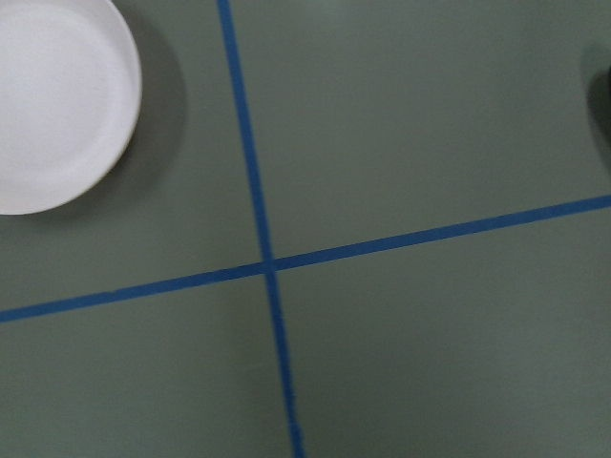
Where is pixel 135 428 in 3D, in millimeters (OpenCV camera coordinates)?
(-150, 175, 390)

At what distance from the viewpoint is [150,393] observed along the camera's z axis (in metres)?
0.389

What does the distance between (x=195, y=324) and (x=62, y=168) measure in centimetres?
17.5

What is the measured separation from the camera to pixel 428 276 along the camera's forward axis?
0.383 metres

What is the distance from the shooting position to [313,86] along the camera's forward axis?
14.93 inches

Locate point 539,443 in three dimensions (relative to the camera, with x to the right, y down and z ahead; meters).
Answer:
(0.205, 0.186, 0.387)

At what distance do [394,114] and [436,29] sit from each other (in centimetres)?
8.1

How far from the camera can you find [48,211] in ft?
1.259

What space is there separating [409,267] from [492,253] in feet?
0.238

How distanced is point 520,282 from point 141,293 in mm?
329

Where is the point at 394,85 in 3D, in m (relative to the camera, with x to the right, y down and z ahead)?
(0.076, -0.124, 0.379)

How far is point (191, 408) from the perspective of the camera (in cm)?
38.9

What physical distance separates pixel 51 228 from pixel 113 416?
0.570 ft

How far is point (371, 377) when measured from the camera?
386mm

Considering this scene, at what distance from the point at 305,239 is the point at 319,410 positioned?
150 mm

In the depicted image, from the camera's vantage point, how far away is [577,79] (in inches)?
14.84

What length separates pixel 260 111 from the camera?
0.380 metres

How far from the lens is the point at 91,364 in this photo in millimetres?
389
